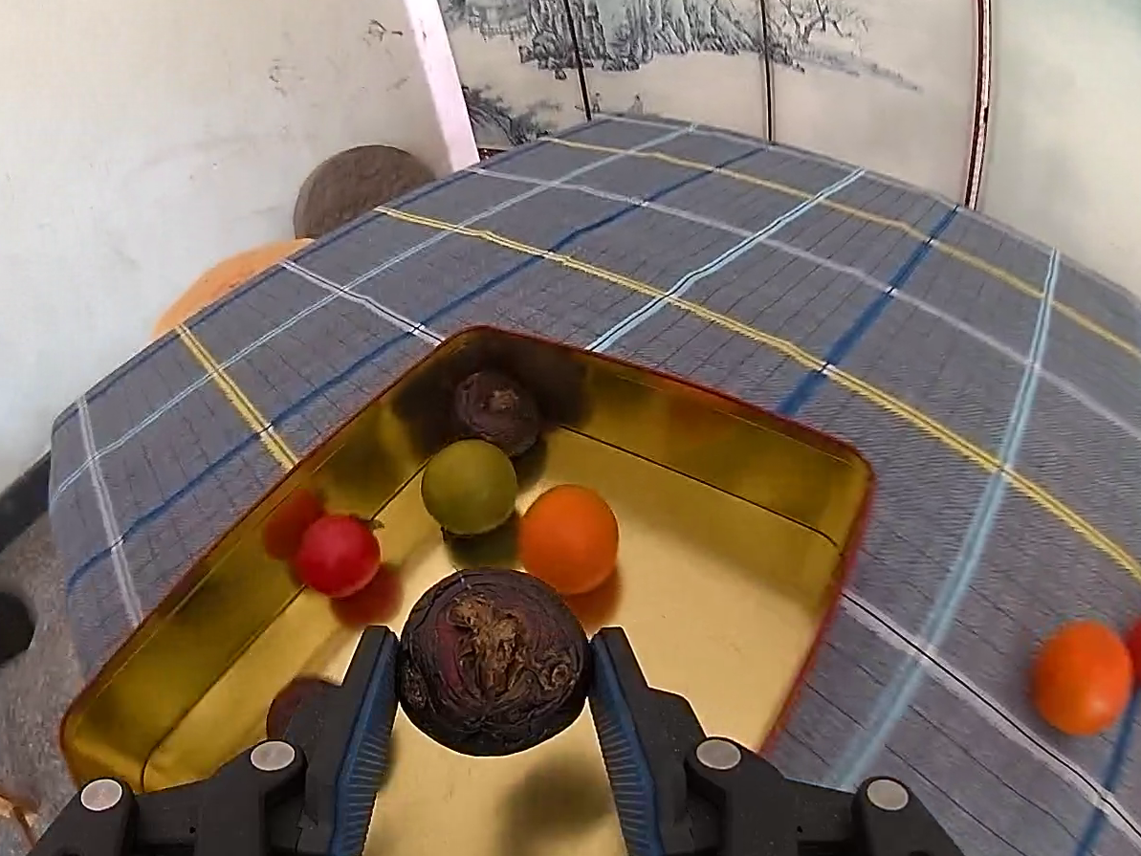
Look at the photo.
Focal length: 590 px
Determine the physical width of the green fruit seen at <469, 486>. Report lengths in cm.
~3.5 centimetres
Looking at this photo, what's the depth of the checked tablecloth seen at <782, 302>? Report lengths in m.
~0.298 metres
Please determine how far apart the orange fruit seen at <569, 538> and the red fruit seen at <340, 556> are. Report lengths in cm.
~8.3 centimetres
